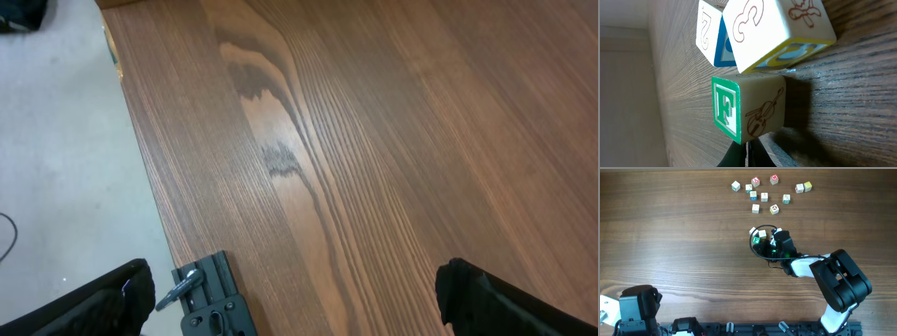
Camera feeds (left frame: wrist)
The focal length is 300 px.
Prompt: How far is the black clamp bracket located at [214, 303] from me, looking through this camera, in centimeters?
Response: about 32.4 centimeters

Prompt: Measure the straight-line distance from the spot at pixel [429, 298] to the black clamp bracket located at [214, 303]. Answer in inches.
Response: about 10.2 inches

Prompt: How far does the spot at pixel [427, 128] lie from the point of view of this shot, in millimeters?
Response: about 449 millimeters

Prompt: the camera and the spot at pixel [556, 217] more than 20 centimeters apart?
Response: yes

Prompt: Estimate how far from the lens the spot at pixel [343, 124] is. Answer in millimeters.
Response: about 436 millimeters

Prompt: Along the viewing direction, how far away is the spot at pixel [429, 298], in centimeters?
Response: about 37.3 centimeters

